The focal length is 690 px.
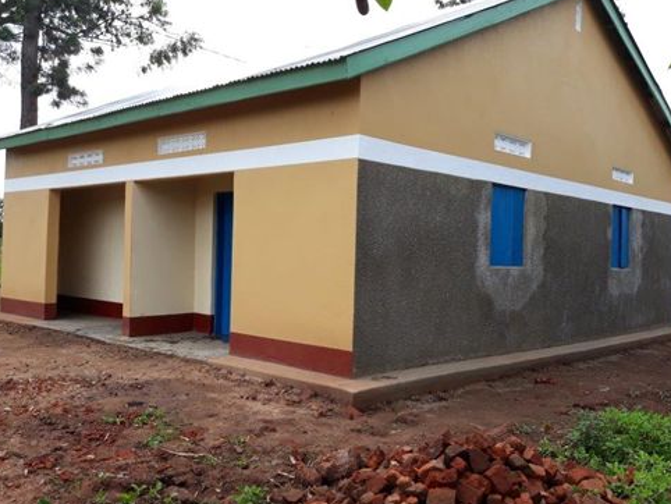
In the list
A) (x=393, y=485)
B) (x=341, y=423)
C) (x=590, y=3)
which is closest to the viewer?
(x=393, y=485)

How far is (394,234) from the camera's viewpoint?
25.5 feet

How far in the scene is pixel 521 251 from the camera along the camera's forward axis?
393 inches

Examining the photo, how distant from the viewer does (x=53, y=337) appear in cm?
1075

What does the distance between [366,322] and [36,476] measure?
3.65 metres

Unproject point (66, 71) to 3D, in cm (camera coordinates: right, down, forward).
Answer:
(-797, -533, 2040)

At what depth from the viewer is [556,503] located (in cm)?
419

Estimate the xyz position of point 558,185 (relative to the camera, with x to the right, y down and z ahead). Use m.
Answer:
(3.51, -1.04, 10.72)

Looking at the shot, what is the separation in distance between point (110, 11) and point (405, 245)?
51.3 ft

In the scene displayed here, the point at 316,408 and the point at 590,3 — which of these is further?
the point at 590,3

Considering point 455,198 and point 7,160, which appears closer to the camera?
point 455,198

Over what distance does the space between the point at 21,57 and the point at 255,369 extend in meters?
16.3

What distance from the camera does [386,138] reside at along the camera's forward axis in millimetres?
7615

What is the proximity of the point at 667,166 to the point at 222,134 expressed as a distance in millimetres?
10363

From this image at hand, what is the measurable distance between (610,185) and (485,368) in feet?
18.5

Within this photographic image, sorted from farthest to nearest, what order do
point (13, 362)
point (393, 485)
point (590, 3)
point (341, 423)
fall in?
point (590, 3)
point (13, 362)
point (341, 423)
point (393, 485)

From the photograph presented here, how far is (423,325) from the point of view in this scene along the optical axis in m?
8.21

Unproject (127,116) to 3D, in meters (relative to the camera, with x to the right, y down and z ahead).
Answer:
(-3.00, -1.96, 9.94)

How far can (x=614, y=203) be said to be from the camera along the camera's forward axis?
40.8ft

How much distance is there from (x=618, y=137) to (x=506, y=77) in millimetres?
4169

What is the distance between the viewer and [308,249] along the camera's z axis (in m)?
7.78

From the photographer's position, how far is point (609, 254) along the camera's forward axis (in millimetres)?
12190

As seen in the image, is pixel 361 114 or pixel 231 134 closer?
pixel 361 114
